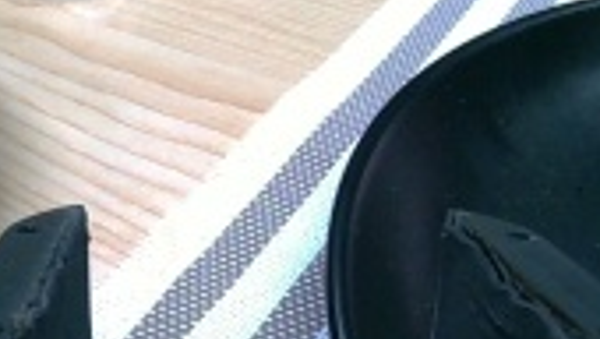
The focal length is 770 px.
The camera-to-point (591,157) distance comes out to 19cm.
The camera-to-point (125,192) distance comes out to 19cm.
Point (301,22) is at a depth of 26cm.
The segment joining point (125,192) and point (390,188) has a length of 7cm.
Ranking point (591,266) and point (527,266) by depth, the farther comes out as point (591,266).
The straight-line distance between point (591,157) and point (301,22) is 11cm.
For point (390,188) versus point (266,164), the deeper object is point (266,164).
